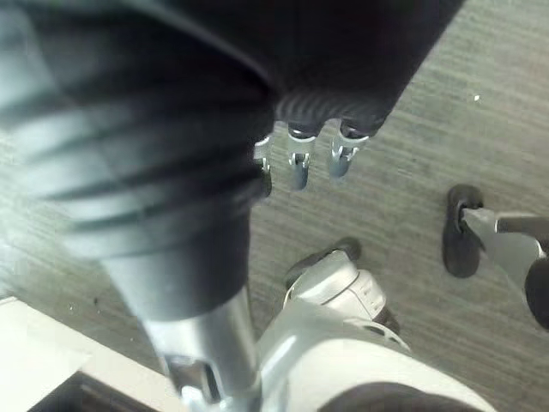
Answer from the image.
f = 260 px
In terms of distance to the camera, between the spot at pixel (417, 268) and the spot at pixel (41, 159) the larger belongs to the spot at pixel (417, 268).
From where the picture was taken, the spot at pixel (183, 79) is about 4.7 cm away.
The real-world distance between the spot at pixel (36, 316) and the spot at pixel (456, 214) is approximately 101.0 cm.
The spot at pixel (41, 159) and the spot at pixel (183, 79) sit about 3.2 cm from each other.
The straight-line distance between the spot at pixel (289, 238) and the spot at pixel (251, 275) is 12.7 cm.
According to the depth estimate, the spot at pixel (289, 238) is 57.7 cm from the camera.
